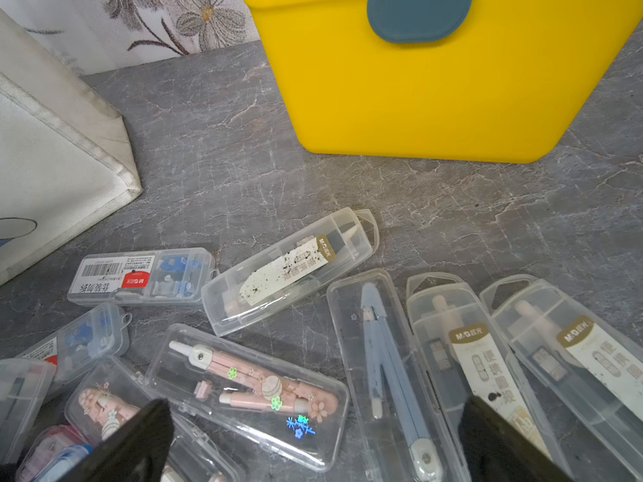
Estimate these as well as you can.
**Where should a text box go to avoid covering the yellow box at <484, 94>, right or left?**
Left

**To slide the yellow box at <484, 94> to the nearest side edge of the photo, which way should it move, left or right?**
Right

